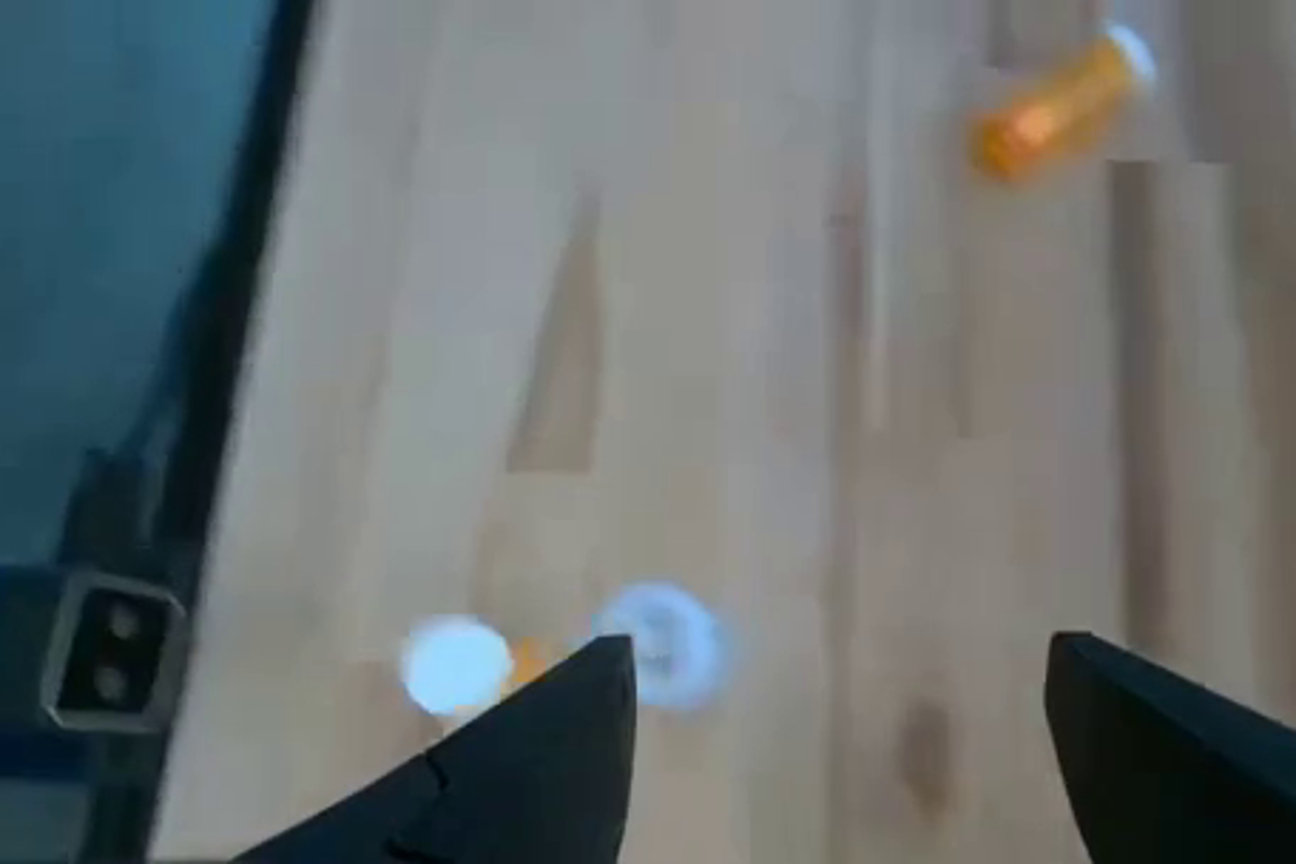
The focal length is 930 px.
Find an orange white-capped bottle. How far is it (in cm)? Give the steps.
Pixel: (1064, 112)
Opposite edges: (1043, 80), (1091, 147)
Span in the image = √((1091 − 1043)² + (147 − 80)²) = 82 px
Real span ≈ 3.1 cm
Depth = focal length × real span / span in the image = 930 × 3.1 / 82 = 35.2 cm
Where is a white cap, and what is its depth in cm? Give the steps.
Pixel: (456, 652)
Opposite edges: (402, 666), (513, 666)
Span in the image = 513 − 402 = 111 px
Real span ≈ 2.9 cm
Depth = focal length × real span / span in the image = 930 × 2.9 / 111 = 24.3 cm
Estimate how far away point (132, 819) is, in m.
0.297
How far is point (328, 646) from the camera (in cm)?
30.8
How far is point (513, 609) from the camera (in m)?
0.308
